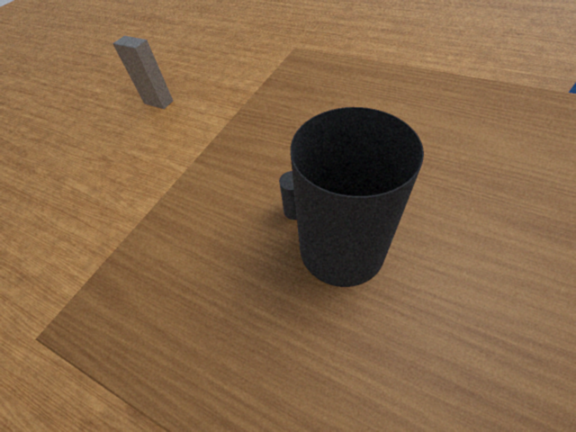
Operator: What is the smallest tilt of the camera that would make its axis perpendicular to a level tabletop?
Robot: about 36 degrees
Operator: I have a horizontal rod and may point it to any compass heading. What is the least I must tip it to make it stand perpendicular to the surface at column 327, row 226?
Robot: about 0 degrees
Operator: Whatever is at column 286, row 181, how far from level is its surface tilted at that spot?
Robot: about 0 degrees
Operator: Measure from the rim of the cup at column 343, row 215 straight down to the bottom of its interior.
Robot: about 14.1 centimetres
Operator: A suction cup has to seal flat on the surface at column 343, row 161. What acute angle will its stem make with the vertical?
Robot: about 90 degrees
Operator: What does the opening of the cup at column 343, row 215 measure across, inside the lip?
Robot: about 9.1 centimetres
